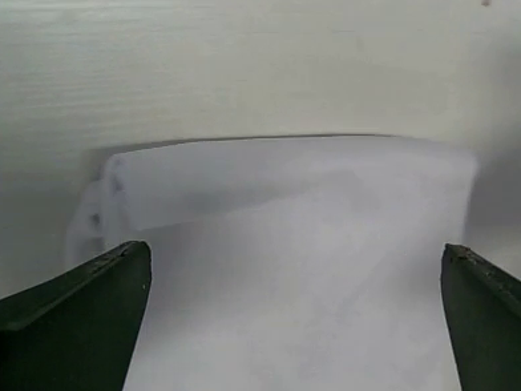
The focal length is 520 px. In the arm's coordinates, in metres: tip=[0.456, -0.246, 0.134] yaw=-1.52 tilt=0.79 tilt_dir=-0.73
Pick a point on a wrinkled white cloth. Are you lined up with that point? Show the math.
Wrinkled white cloth: at (293, 337)
Where the gripper would land, going straight down: (151, 158)
Gap right in the image ≈ 0.077 m
Gap up in the image ≈ -0.131 m
Image right, in the arm's axes = (cos(yaw), sin(yaw)) = (cos(-1.52), sin(-1.52)) = (0.051, -0.999)
Image up, in the arm's axes = (-sin(yaw), cos(yaw)) = (0.999, 0.051)
Move = gap right * image right + gap up * image up = 0.077 * (0.051, -0.999) + (-0.131) * (0.999, 0.051) = (-0.127, -0.084) m
Goal = tip + move = (0.456, -0.246) + (-0.127, -0.084) = (0.329, -0.330) m
Distance to move = sqrt((-0.127)^2 + (-0.084)^2) = 0.152 m
Lined up (within 0.02 m)? 0.152 >= 0.02, so no
